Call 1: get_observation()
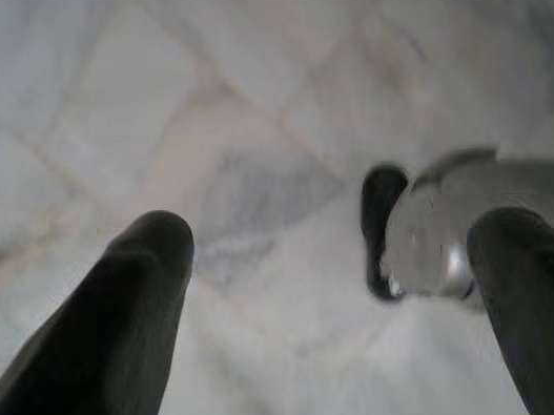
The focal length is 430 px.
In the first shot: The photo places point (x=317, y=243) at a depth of 59.3 centimetres.
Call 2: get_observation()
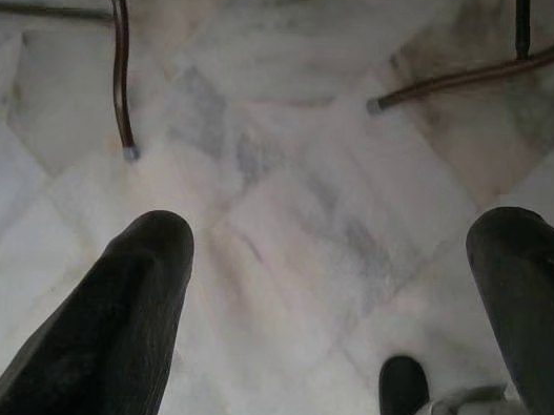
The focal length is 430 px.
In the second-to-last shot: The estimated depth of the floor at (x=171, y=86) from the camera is 58.6 centimetres.
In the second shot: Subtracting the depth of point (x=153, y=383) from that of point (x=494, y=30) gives 67.9 centimetres.
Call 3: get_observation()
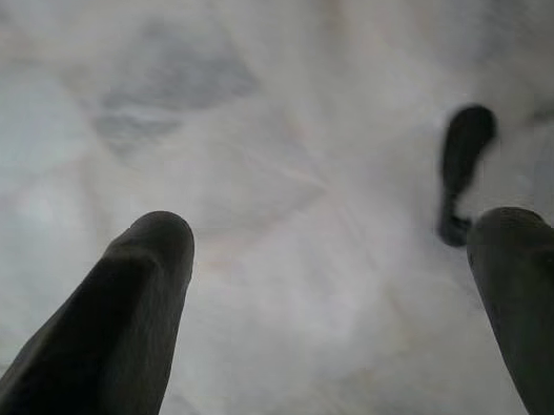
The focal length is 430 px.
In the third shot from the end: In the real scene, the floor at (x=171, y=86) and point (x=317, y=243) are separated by 29.2 centimetres, point to point.
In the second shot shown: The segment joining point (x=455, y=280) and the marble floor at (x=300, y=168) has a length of 29.5 centimetres.
